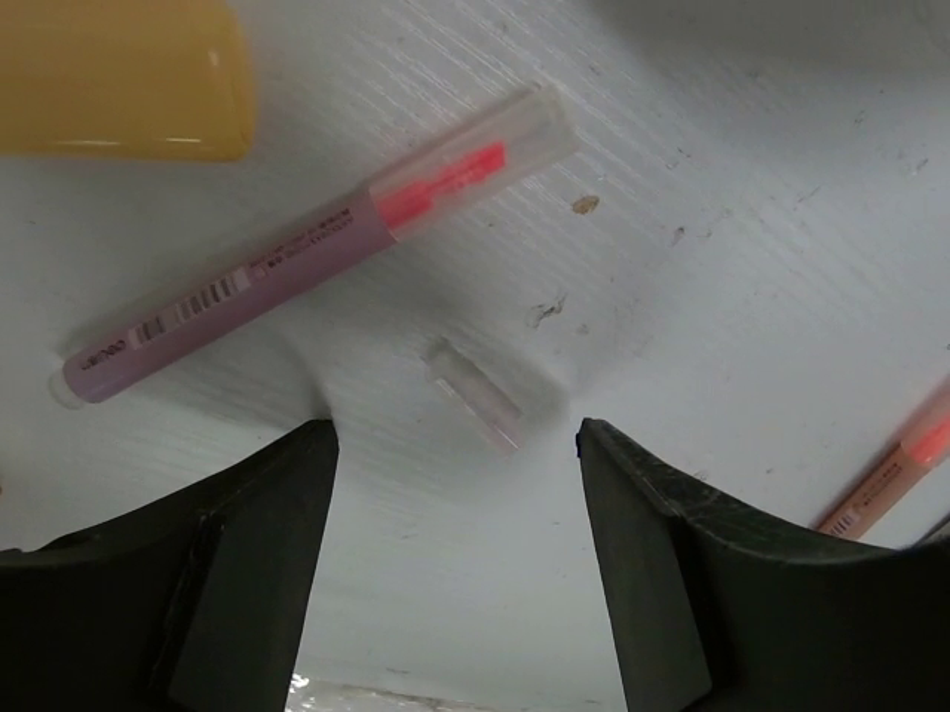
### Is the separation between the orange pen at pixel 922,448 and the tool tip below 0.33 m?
yes

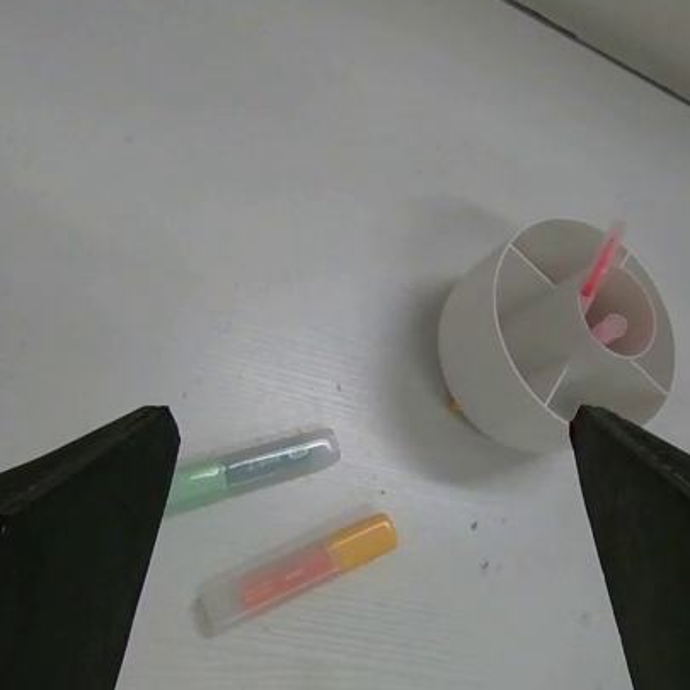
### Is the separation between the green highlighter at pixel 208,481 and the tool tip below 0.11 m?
no

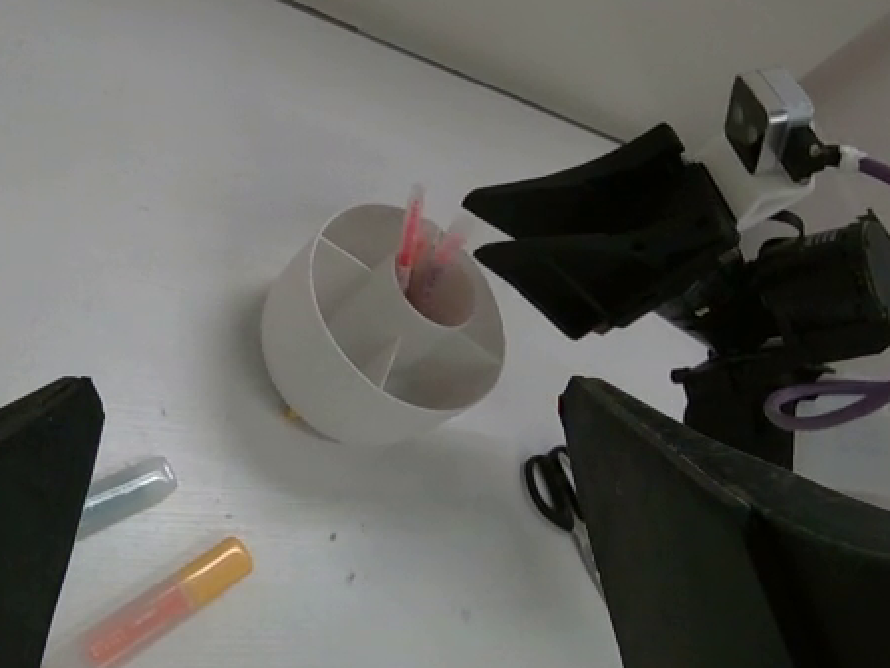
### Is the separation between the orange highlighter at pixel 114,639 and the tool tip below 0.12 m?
no

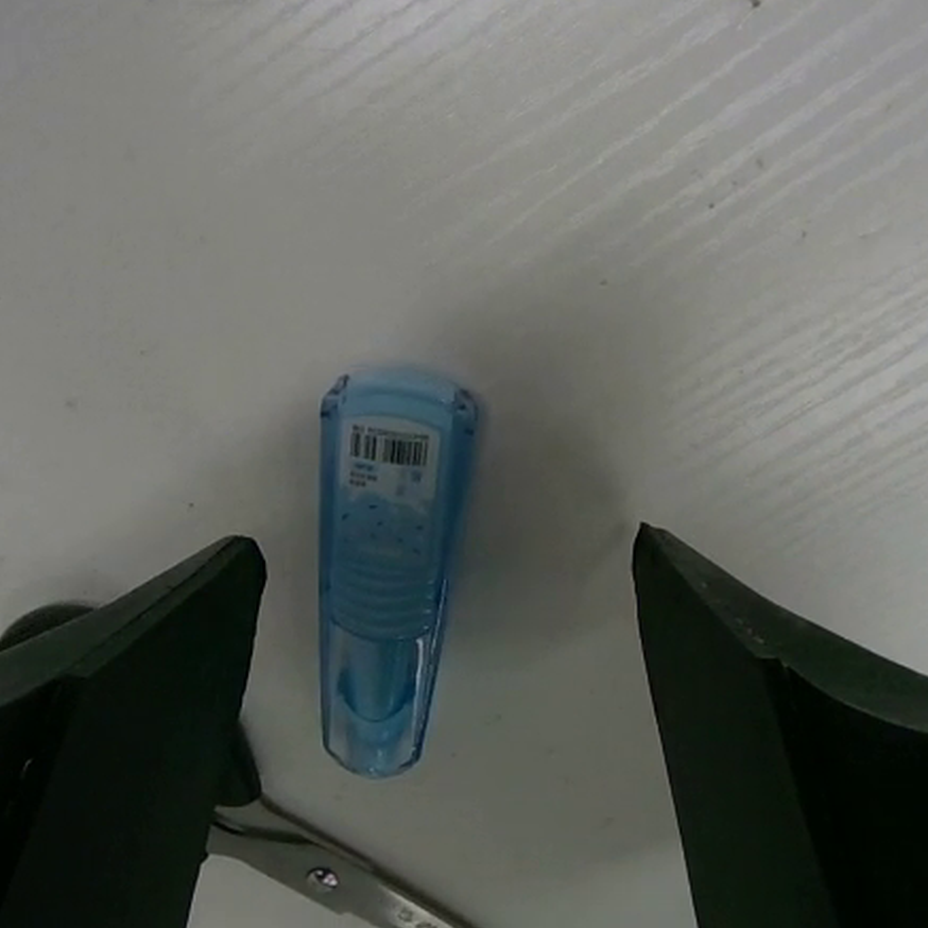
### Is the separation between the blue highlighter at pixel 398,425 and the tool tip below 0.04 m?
yes

